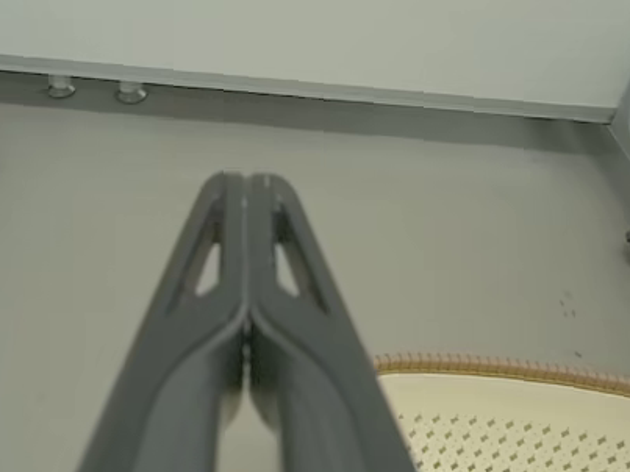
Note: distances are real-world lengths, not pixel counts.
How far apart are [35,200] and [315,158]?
34.2 cm

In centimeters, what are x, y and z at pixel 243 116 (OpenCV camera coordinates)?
(-9.5, -15.8, 99.9)

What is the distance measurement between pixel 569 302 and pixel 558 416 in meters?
0.29

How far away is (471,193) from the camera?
0.96 metres

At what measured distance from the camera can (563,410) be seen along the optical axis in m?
0.57

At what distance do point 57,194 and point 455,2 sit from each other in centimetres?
49.5

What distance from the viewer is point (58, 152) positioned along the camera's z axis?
2.905 ft

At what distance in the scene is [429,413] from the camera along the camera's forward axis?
1.876 feet

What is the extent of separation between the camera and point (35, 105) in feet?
3.12

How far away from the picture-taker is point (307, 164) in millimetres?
946

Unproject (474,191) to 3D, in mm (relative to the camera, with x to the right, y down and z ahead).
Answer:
(192, -55, 957)

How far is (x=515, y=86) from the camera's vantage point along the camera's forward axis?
3.104 ft

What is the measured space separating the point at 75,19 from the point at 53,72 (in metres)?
0.08

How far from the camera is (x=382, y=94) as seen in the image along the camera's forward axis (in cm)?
94.2

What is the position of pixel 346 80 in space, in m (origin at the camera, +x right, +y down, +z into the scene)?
(0.037, -0.188, 0.926)

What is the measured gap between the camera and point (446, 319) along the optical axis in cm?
79.5
